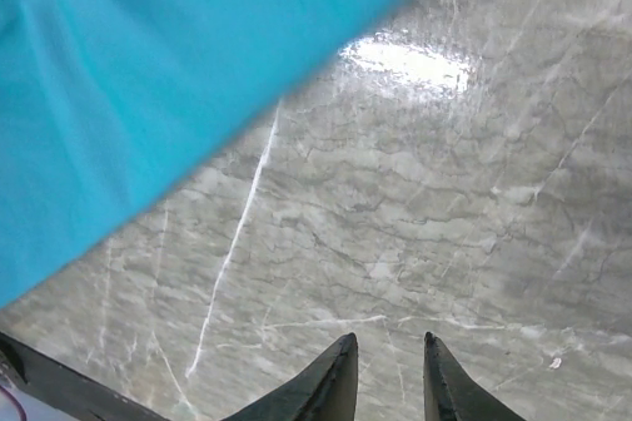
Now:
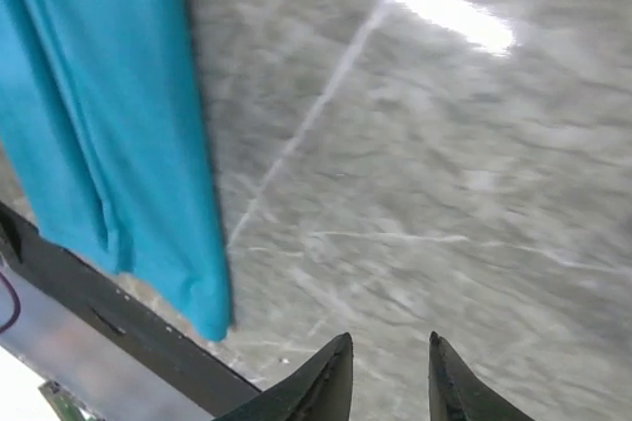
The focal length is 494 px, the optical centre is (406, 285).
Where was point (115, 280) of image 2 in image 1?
[112, 386]
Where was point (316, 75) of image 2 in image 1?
[231, 205]
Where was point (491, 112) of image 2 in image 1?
[370, 218]
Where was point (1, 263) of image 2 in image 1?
[9, 385]
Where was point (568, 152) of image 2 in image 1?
[438, 241]
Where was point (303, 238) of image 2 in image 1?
[258, 332]
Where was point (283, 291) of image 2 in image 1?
[254, 378]
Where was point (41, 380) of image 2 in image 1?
out of view
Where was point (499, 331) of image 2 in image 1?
hidden
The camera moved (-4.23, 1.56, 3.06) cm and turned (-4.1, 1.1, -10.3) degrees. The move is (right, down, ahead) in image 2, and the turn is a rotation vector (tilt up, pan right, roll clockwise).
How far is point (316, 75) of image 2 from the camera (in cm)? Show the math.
Match in image 1: (231, 205)
Lens distortion: small
Without the rotation = (231, 205) rotated by (4.1, -1.1, 10.3) degrees = (238, 136)
Parallax in x = 238 - 316 = -78 px
Pixels from centre = 238 - 406 = -168 px
Depth = (focal length · move right - pixels from centre · move ahead) / parallax = (494 · (-4.23) - (-168) · 3.06) / (-78) = (-2089.62 - (-514.08)) / (-78) = -1575.54 / (-78) = 20.2 cm
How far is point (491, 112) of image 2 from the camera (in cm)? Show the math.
Match in image 1: (370, 218)
Lens distortion: small
Without the rotation = (370, 218) rotated by (4.1, -1.1, 10.3) degrees = (376, 175)
Parallax in x = 376 - 491 = -115 px
Pixels from centre = 376 - 406 = -30 px
Depth = (focal length · move right - pixels from centre · move ahead) / parallax = (494 · (-4.23) - (-30) · 3.06) / (-115) = (-2089.62 - (-91.8)) / (-115) = -1997.82 / (-115) = 17.4 cm
